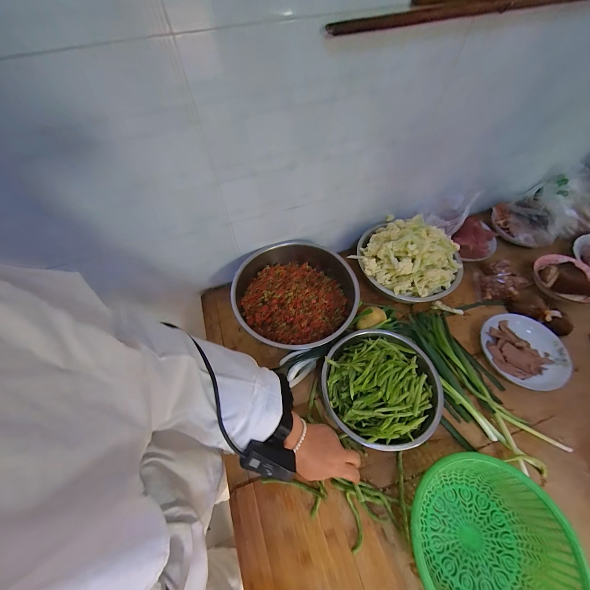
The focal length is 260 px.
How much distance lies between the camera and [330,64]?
410 mm

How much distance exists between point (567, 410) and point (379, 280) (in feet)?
1.516

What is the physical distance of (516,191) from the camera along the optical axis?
2.677 ft

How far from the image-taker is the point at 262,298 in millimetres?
610

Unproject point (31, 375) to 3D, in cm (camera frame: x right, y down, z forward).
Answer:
(-14.6, 4.4, 14.3)

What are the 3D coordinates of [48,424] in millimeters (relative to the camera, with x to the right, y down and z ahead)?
(-134, 70, 141)

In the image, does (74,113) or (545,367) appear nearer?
(74,113)

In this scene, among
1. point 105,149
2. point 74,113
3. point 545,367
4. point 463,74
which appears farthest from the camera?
point 545,367

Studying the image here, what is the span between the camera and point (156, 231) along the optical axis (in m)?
0.546

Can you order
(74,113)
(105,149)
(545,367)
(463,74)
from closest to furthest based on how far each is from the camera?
(74,113) → (105,149) → (463,74) → (545,367)

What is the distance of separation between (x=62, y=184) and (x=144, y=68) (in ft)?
0.748

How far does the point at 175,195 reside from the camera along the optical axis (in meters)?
0.482

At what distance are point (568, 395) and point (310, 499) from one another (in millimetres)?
587

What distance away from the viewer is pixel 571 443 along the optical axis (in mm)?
499

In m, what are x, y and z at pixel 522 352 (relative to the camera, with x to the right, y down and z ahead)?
(0.492, 0.124, 0.560)

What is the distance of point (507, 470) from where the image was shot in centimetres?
42.1

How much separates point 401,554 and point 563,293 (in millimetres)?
705

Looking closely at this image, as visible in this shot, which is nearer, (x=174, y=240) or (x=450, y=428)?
(x=450, y=428)

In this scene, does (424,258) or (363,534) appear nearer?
(363,534)

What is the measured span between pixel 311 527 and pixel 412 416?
0.250m

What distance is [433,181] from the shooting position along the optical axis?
0.710 m

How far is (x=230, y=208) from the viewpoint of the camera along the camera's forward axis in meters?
0.542

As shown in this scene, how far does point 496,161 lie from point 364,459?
839 millimetres
